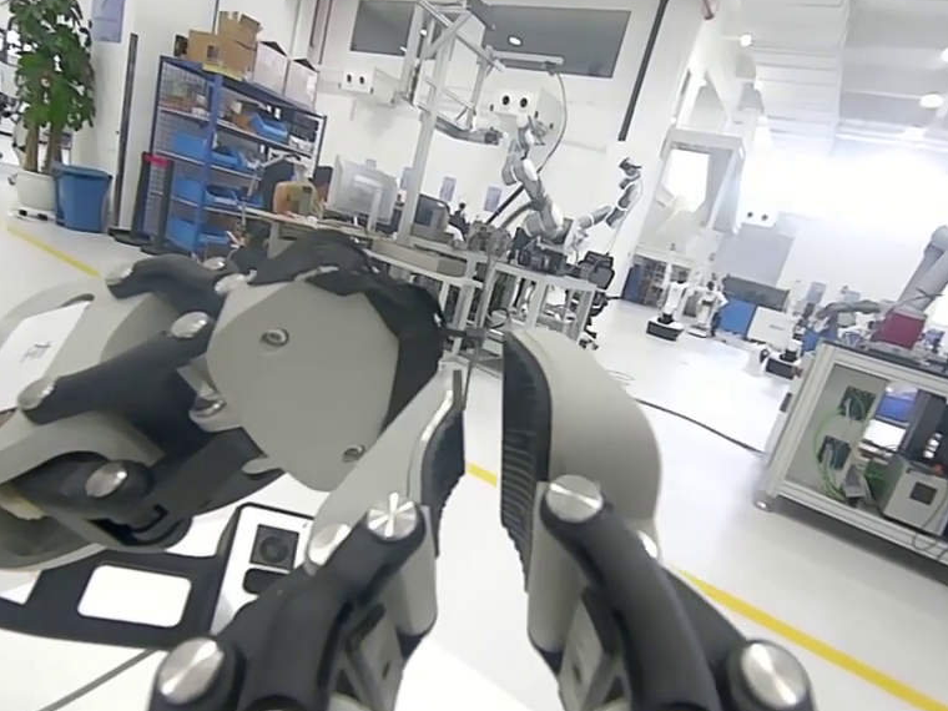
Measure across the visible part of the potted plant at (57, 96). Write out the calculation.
Real span ≈ 50.5 cm
Endpoints: (18, 98), (93, 96)
Span in pixels = √((93 - 18)² + (98 - 96)²) = 75 px
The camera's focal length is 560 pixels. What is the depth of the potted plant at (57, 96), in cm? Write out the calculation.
Distance = focal length · real span / span in pixels = 560 · 50.5 / 75 = 377.1 cm
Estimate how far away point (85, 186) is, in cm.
416.9
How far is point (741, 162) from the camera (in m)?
6.414
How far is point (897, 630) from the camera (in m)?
2.092
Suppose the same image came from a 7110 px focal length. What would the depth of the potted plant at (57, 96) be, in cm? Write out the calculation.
Distance = focal length · real span / span in pixels = 7110 · 50.5 / 75 = 4787.4 cm
